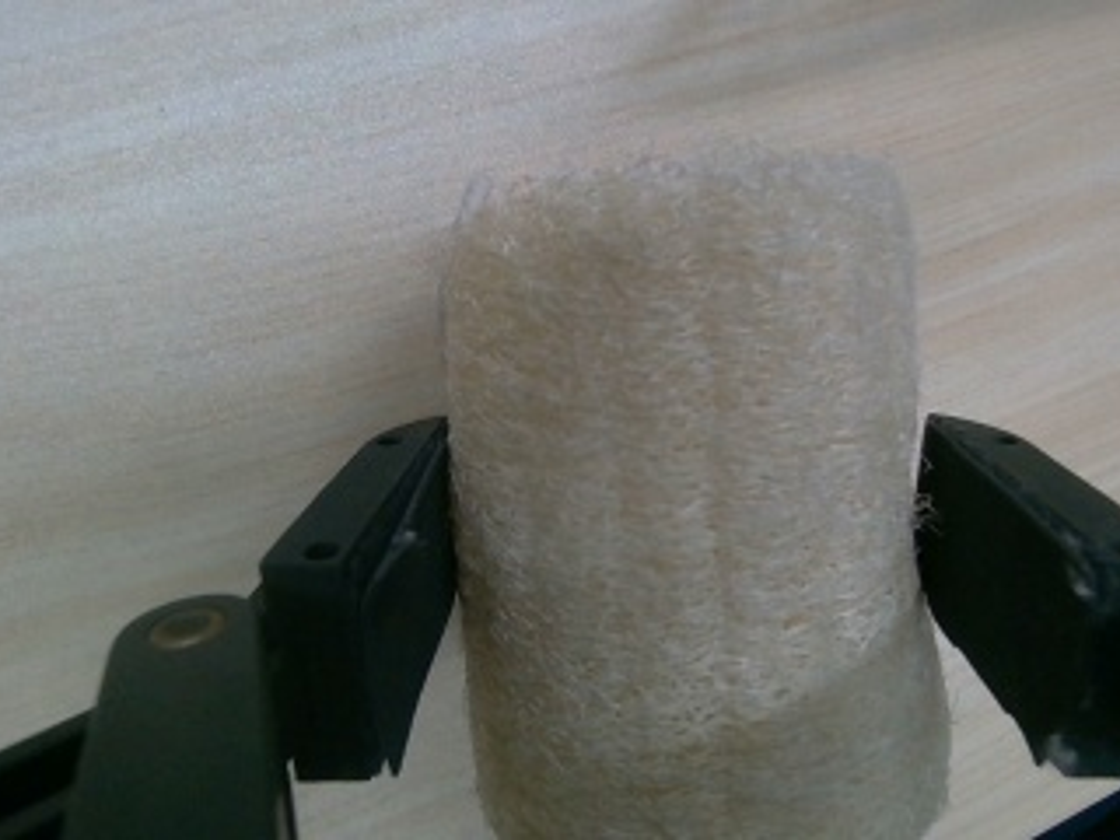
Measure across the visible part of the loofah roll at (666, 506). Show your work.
Physical size ≈ 4.4 cm
Edge pixels: (458, 522), (915, 487)
Size in pixels = √((915 - 458)² + (522 - 487)²) = 458 px
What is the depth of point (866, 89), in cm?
13.6
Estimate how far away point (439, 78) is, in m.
0.115
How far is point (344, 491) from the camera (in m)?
0.077
